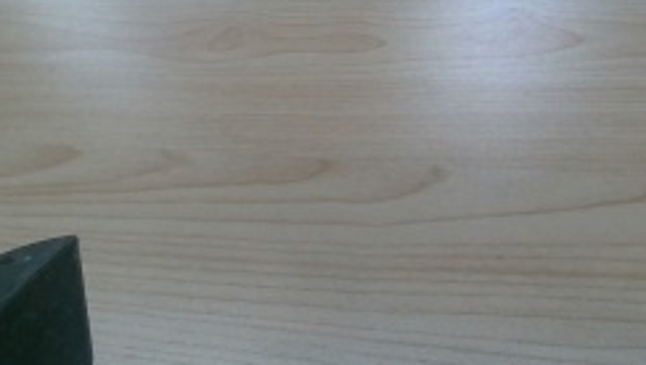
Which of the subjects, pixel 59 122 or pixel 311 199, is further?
pixel 59 122

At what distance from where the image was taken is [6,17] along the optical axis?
0.800 feet

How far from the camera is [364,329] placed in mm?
142

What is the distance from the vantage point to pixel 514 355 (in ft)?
0.44

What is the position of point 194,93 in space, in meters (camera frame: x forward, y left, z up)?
(0.202, 0.045, 0.031)

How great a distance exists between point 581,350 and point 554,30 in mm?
118

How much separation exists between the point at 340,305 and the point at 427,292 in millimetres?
23

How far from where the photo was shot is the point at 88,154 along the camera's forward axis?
0.19 metres

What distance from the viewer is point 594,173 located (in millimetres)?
165

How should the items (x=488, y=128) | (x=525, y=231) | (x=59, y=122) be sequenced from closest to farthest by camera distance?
(x=525, y=231)
(x=488, y=128)
(x=59, y=122)

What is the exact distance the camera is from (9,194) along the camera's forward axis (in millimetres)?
182

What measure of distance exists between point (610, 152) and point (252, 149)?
4.22 inches

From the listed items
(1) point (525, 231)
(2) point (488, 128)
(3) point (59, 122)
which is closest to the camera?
(1) point (525, 231)

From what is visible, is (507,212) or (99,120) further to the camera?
(99,120)

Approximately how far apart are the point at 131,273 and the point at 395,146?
0.09 m

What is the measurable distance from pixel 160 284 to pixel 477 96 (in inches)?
4.50

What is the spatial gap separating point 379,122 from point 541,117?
5.0 centimetres

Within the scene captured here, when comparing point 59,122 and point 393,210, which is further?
point 59,122

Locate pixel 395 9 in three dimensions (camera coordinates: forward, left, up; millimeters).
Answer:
(220, -27, 65)

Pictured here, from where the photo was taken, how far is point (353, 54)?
0.678 ft

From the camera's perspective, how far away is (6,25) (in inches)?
9.45

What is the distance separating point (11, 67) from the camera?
0.22 meters

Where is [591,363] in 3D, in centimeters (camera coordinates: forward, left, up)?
(13.2, -6.2, -4.2)
